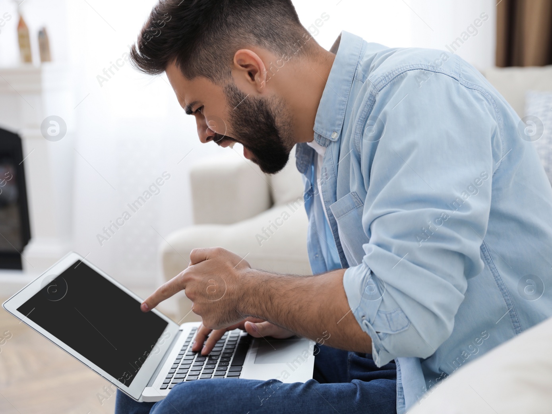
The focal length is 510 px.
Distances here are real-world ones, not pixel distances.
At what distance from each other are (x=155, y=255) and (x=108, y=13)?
107 centimetres

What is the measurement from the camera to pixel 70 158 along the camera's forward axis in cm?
245

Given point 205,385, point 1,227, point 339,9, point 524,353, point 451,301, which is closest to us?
point 524,353

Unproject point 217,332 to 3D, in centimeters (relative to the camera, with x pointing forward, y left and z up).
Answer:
(87, 10, -21)

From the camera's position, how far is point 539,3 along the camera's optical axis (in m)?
2.02

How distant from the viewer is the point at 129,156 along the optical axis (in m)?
2.36

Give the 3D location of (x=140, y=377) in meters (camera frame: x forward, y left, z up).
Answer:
(0.76, 0.20, -0.25)

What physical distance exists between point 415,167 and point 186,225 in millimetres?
1723

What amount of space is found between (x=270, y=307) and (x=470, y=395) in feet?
1.23

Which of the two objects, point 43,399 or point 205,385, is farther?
point 43,399

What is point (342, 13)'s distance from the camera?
2051 millimetres

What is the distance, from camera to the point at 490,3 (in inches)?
81.2

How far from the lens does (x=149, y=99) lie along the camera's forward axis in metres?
2.26

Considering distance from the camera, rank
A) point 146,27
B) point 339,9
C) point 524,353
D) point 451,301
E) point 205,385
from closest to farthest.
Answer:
1. point 524,353
2. point 451,301
3. point 205,385
4. point 146,27
5. point 339,9

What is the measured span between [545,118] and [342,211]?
1.27m

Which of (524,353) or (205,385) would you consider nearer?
(524,353)

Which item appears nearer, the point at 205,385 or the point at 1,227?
the point at 205,385

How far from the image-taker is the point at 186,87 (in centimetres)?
87

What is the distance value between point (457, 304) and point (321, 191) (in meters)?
0.30

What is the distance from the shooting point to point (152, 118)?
2311 mm

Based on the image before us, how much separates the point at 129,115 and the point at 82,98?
0.71 feet

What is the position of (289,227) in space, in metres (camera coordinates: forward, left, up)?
(1.54, -0.04, -0.06)

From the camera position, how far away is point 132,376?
74 centimetres
